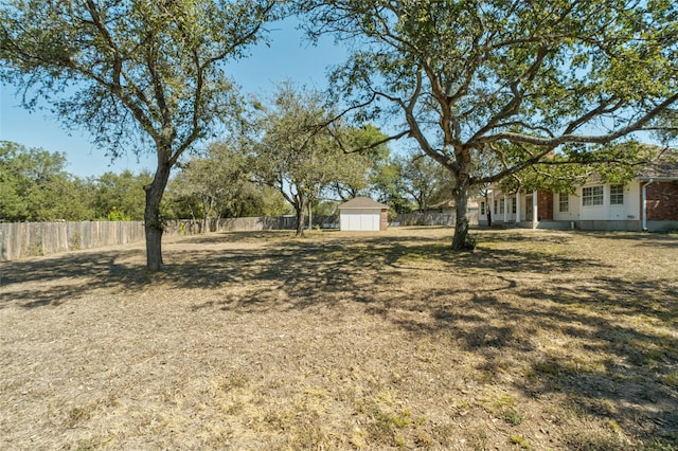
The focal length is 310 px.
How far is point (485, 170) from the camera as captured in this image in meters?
26.1

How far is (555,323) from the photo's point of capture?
151 inches

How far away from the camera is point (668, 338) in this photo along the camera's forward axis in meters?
3.38

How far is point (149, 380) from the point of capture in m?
2.86

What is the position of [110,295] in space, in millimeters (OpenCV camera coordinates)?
(-4340, 1339, 5973)

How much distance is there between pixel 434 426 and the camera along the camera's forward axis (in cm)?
217

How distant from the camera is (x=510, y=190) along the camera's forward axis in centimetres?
1367

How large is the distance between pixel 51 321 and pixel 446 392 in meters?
5.48

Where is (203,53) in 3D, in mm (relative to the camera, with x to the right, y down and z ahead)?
(-3159, -4026, 7348)

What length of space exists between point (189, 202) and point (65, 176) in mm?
15704

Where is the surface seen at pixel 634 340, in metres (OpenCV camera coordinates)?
(3.16, 1.23, 3.36)

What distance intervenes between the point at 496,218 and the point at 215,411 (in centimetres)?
2903

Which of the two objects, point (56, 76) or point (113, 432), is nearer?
point (113, 432)

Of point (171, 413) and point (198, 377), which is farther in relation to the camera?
point (198, 377)

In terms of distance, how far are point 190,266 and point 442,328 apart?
7691 mm

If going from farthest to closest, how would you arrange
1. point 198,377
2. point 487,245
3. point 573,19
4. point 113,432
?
point 487,245
point 573,19
point 198,377
point 113,432

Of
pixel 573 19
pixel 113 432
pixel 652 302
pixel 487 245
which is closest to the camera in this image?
pixel 113 432

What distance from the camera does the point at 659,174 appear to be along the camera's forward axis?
15531 mm

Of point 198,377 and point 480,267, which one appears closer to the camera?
point 198,377

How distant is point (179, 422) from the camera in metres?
2.27

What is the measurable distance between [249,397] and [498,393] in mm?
2001

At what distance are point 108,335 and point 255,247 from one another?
11073mm

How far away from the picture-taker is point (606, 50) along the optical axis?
6375 mm
